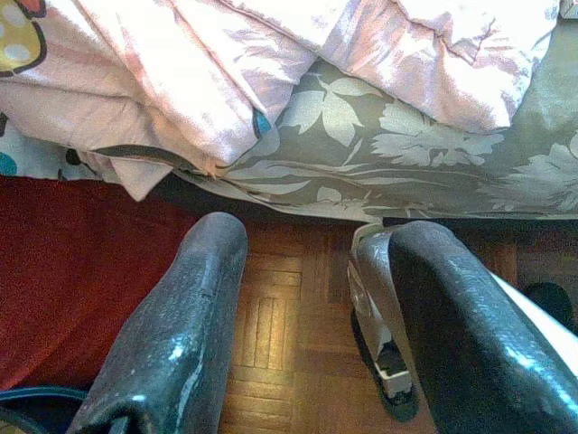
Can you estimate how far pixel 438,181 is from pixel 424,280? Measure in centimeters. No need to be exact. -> approx 32 centimetres
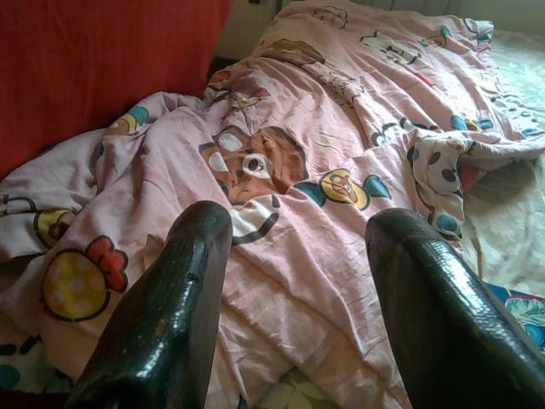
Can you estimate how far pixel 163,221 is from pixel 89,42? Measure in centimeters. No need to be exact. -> approx 21 centimetres
